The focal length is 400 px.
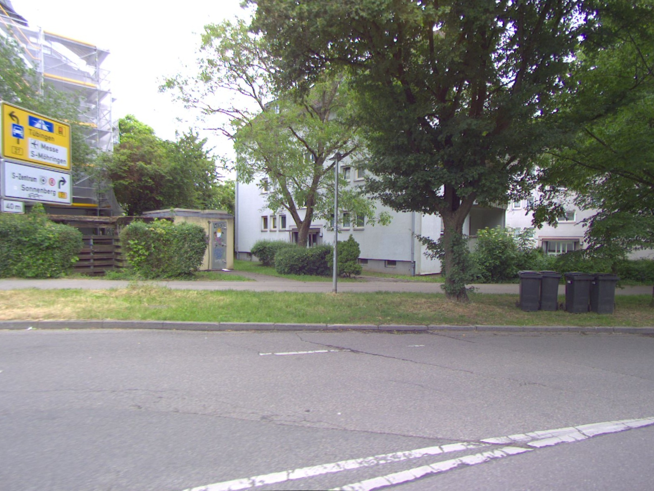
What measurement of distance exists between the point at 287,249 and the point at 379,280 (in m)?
4.57

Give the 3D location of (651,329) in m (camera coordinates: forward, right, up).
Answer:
(8.61, 6.67, -1.66)

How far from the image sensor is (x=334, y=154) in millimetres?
11766

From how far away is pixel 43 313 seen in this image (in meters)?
6.71

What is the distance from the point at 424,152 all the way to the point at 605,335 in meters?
4.81

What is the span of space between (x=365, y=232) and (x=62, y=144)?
16.7m

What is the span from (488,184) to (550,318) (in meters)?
3.02

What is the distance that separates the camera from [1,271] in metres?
12.7

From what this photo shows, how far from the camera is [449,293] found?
377 inches

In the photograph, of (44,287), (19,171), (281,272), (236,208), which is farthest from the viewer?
(236,208)

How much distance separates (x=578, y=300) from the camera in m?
9.93

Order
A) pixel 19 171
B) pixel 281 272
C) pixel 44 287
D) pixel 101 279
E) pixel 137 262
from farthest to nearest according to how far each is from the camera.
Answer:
pixel 281 272, pixel 137 262, pixel 101 279, pixel 44 287, pixel 19 171

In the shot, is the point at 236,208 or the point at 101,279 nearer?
the point at 101,279

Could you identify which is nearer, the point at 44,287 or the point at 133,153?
the point at 44,287

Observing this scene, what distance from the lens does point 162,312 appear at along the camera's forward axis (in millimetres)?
7296

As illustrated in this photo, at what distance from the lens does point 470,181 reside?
8896 millimetres

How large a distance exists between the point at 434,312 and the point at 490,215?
21.4 meters

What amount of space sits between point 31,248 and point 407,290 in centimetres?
1226

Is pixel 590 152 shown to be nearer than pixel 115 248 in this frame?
Yes

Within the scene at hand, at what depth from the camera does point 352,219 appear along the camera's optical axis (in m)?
20.1

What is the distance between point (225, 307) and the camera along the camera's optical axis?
813 centimetres

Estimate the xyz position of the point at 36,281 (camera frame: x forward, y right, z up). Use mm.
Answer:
(11379, -8494, -1019)

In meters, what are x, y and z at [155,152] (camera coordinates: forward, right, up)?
(23.40, -10.16, 5.29)
